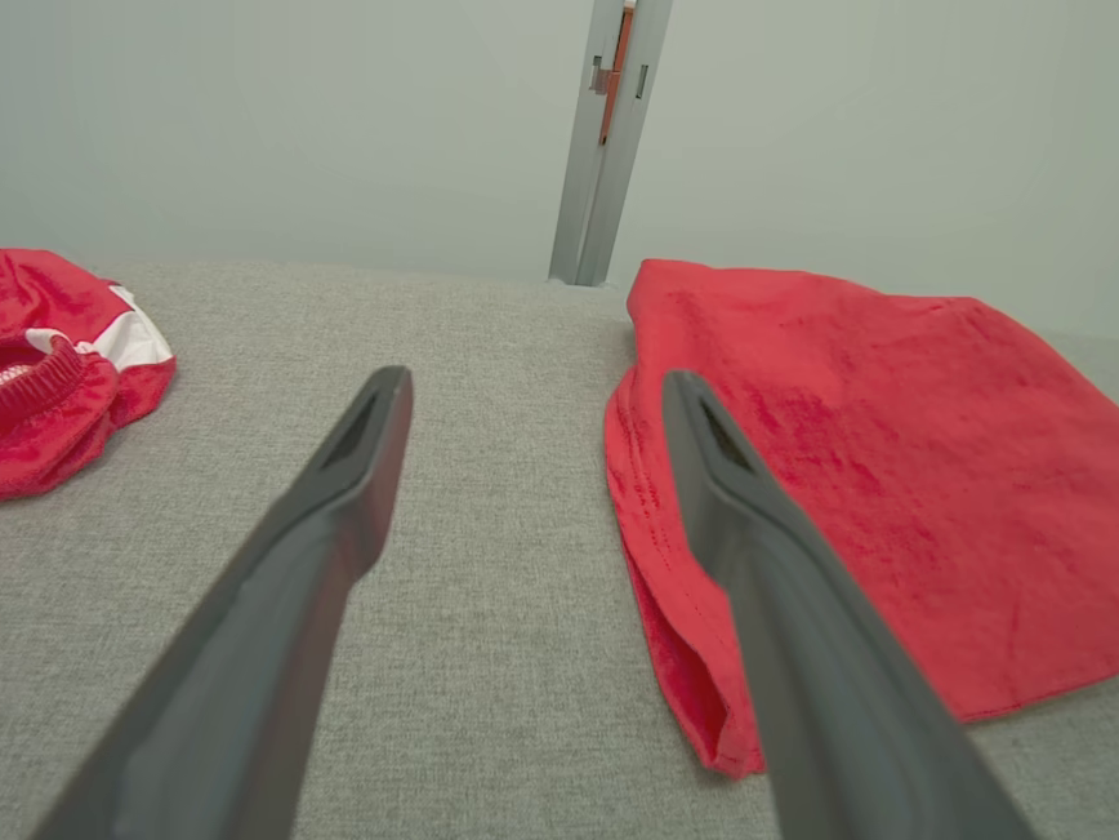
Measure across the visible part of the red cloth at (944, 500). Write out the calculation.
Physical size ≈ 17.4 cm
Endpoints: (896, 296), (995, 713)
Apparent size = √((995 - 896)² + (713 - 296)²) = 429 px
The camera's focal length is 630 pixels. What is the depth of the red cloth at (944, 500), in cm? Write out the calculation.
Depth = focal length · physical size / apparent size = 630 · 17.4 / 429 = 25.6 cm
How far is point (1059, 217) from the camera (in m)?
0.830
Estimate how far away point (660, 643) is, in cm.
21.7
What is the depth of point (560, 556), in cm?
24.5
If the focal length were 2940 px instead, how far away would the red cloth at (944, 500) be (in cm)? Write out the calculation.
Depth = focal length · physical size / apparent size = 2940 · 17.4 / 429 = 119.2 cm
